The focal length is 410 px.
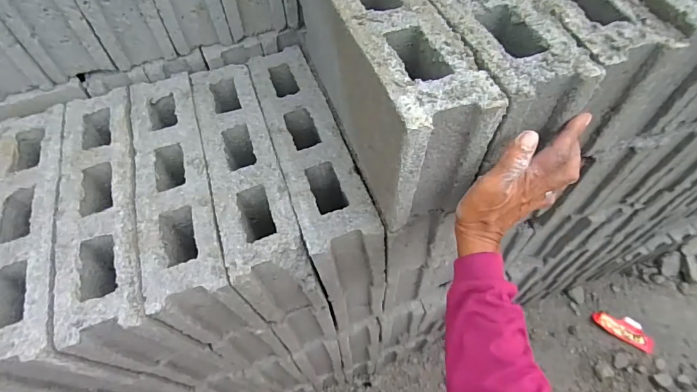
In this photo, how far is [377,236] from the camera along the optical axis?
0.507 m

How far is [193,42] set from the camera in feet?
2.246

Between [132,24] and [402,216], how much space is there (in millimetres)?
510

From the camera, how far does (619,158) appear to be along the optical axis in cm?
58.0

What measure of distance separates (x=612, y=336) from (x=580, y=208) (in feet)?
3.240

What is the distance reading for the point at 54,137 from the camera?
0.605 metres

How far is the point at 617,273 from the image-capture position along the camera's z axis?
151.8 centimetres

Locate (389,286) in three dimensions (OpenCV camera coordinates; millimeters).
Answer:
(71, 158, 708)

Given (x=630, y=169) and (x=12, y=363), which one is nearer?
(x=12, y=363)

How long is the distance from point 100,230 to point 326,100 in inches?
14.27

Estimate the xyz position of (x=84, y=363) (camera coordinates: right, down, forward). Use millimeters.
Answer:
(-318, 201, 489)

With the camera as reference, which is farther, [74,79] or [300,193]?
[74,79]

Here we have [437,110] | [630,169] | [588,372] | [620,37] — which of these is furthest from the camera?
[588,372]

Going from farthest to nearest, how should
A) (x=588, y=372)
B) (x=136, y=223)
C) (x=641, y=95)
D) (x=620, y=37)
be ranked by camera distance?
(x=588, y=372), (x=136, y=223), (x=641, y=95), (x=620, y=37)

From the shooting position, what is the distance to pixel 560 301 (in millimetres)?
1471

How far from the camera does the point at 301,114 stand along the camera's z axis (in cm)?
64.2

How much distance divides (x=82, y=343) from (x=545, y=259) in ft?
2.827

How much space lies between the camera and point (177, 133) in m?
0.608

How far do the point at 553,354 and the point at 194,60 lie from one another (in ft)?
4.656

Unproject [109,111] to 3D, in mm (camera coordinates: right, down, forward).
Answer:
(-376, -133, 638)

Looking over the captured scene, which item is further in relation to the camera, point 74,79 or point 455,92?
point 74,79

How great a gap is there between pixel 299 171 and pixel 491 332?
12.48 inches

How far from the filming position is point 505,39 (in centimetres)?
44.1
